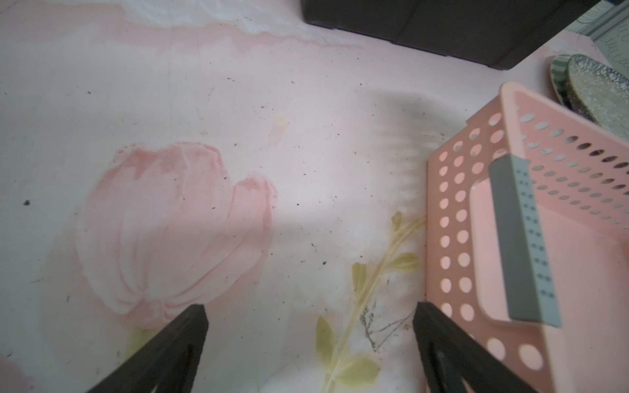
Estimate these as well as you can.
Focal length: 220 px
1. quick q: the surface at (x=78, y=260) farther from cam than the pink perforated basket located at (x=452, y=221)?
No.
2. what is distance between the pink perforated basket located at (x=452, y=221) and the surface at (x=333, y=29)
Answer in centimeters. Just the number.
22.5
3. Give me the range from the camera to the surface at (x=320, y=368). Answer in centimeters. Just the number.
13.2
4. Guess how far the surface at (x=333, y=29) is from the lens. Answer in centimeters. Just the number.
25.0
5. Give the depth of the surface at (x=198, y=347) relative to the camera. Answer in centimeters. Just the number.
9.2
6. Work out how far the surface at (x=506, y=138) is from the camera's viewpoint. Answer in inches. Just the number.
5.0
